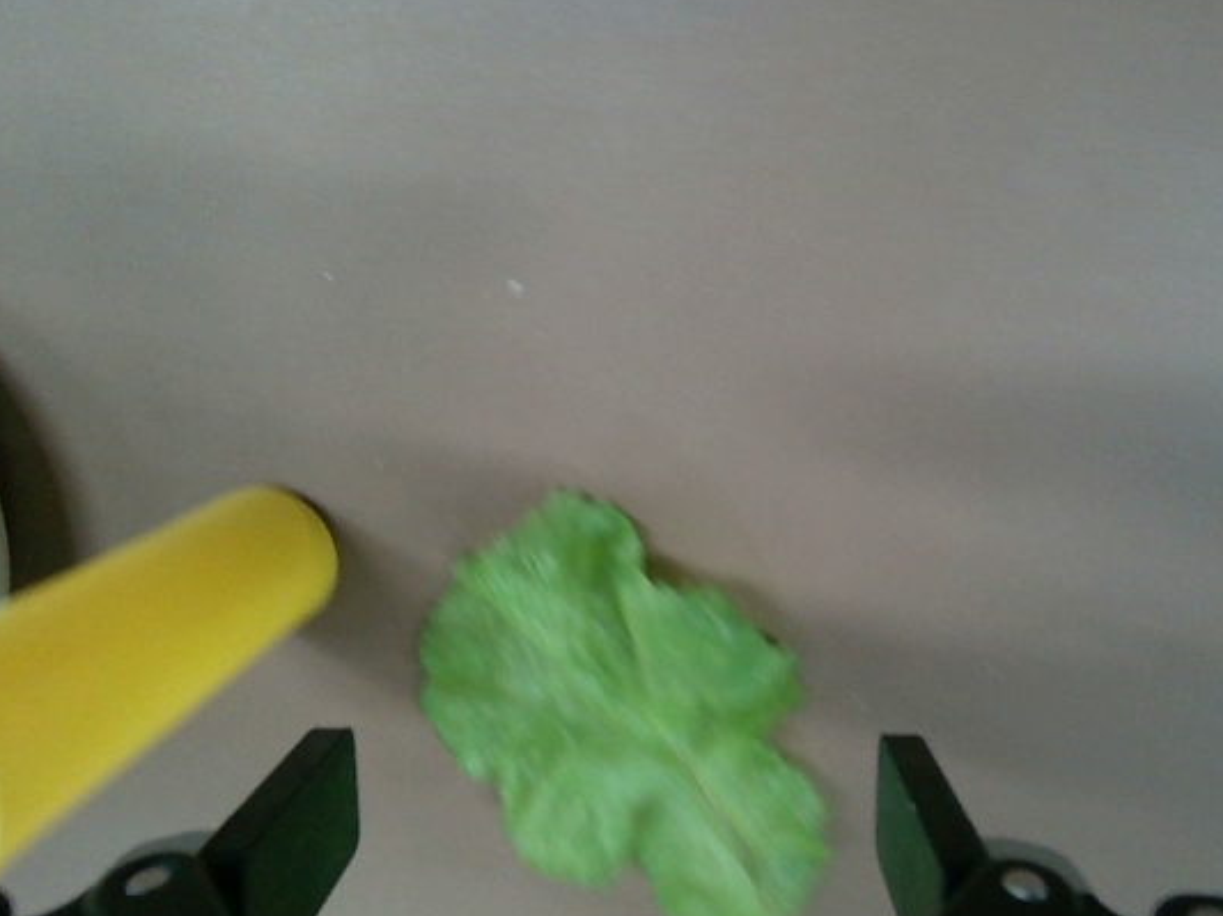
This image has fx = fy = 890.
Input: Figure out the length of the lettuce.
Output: I'd guess 15.9 cm.
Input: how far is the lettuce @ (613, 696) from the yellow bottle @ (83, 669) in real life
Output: Around 14.5 cm.
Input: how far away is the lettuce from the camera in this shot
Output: Somewhere near 28.1 cm.
